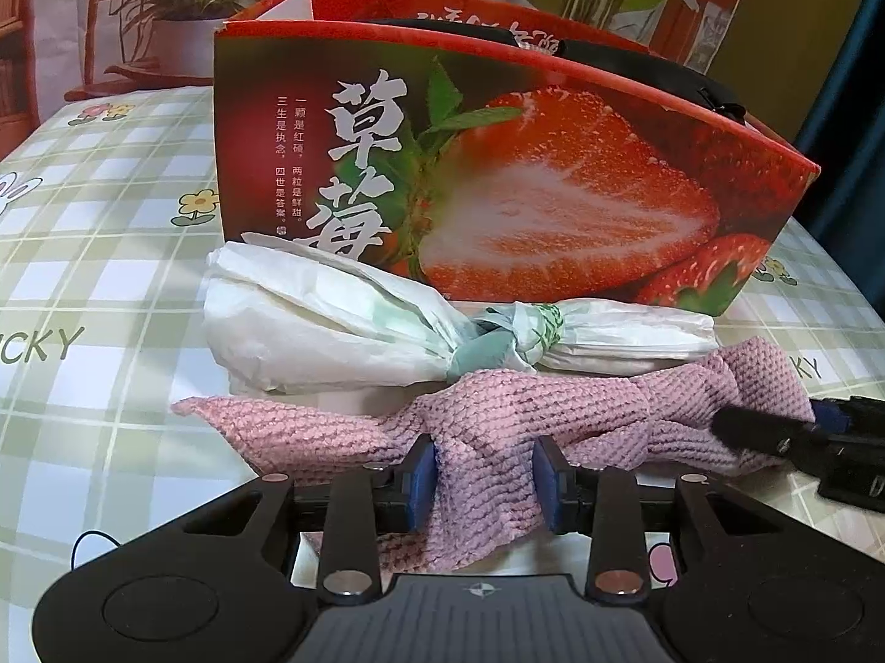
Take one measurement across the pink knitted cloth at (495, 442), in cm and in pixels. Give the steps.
True size ≈ 6.0 cm
Edges: (488, 371), (507, 544)
Size in the image = √((507 − 488)² + (544 − 371)²) = 174 px
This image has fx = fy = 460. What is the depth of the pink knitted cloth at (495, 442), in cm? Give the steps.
Distance from the camera = focal length × true size ÷ size in the image = 460 × 6.0 ÷ 174 = 15.9 cm
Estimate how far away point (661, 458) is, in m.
0.179
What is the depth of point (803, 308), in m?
0.349
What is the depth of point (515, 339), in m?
0.167
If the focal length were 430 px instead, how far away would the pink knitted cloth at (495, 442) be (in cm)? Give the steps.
Distance from the camera = focal length × true size ÷ size in the image = 430 × 6.0 ÷ 174 = 14.8 cm
